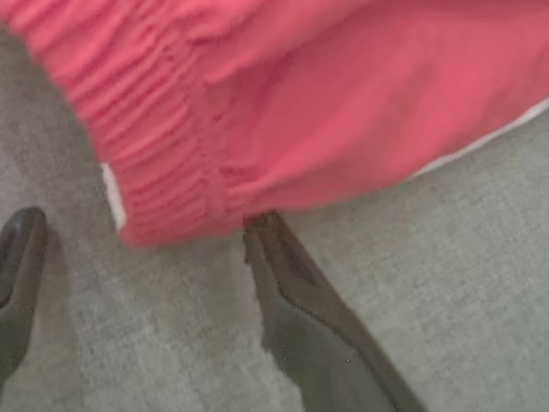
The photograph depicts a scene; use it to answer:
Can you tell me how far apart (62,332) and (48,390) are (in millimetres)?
11

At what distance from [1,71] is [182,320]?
6.9 centimetres

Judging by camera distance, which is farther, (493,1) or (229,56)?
(493,1)

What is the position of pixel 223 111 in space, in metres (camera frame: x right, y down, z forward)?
(-0.009, -0.016, 0.089)

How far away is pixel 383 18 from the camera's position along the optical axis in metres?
0.128

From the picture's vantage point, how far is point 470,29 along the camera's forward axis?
0.507 ft

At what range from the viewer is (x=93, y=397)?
9.6 cm

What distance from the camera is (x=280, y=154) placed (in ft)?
0.339

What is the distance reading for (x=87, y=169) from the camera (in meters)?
0.107

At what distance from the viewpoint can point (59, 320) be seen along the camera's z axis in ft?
0.314

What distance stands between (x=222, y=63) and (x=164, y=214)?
28 mm

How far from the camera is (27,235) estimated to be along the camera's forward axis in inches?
3.42

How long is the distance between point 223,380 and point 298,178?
0.149 ft

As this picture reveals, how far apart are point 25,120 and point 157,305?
0.050m

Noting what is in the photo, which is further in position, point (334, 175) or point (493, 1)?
point (493, 1)

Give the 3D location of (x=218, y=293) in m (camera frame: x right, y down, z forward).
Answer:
(-0.013, 0.019, 0.115)

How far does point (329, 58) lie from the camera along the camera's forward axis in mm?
114

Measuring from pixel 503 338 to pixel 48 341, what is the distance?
12.1 centimetres

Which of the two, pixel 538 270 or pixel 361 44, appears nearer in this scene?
pixel 361 44

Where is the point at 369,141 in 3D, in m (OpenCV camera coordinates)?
(0.020, -0.014, 0.119)

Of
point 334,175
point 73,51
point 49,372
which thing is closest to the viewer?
point 73,51

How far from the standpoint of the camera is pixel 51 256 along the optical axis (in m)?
0.098

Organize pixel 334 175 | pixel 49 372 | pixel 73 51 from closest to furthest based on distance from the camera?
pixel 73 51 → pixel 49 372 → pixel 334 175
